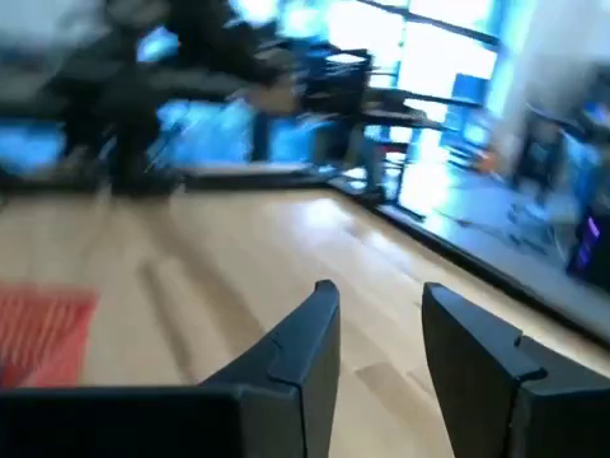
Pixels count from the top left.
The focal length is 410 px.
lateral correction for the red basket at pixel (14,328) = left
forward gap from the fingertips along the gripper's pointing direction to the red basket at pixel (14,328) (centimeters) = 15.6
